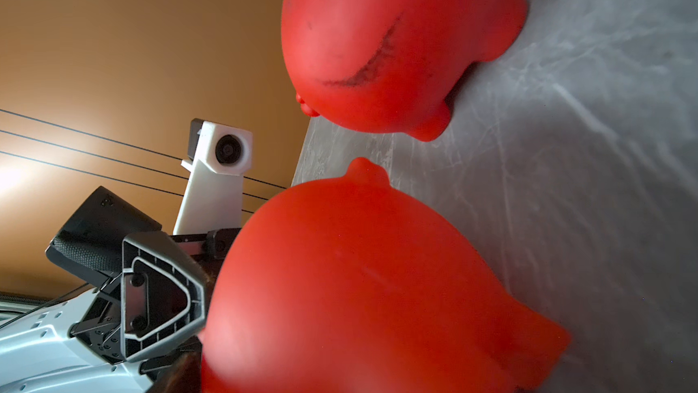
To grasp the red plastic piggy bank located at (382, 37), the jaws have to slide right.
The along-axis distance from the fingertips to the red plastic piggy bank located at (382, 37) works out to 6.7 centimeters.
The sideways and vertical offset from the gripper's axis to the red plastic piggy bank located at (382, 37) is 2.8 centimeters right and 9.7 centimeters up.
